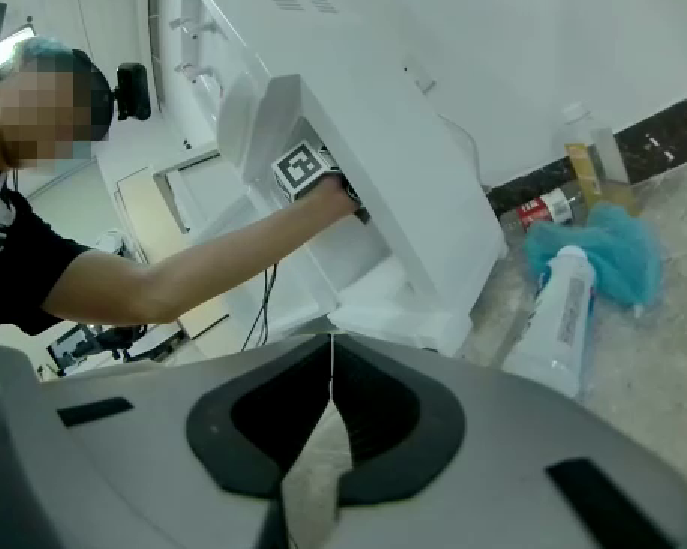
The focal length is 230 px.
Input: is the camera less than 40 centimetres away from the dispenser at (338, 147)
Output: Yes.
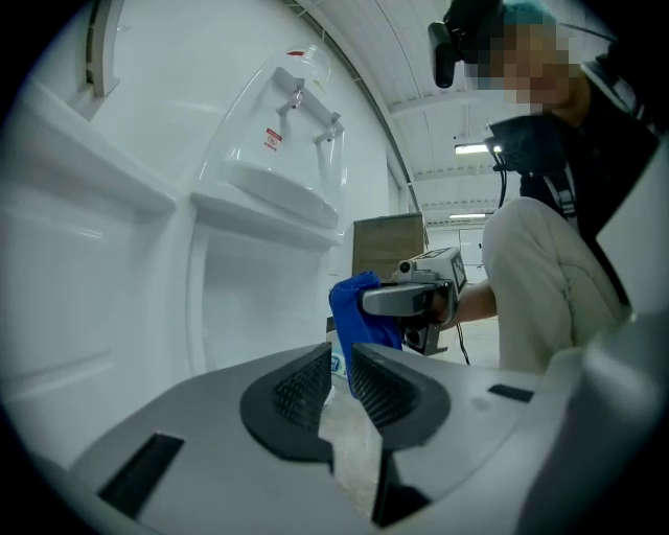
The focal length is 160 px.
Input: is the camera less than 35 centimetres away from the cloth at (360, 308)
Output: Yes.
